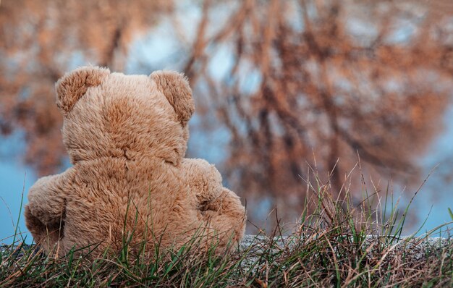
Query: Estimate the teddy bear @ (129, 171)'s real width, not how big it looks in the image. Reply in plain English.
Result: Around 26.4 centimeters, I'd say.
Query: How far away from the viewer does the teddy bear @ (129, 171) sit? Reply in plain English.
Result: 85.4 centimeters.
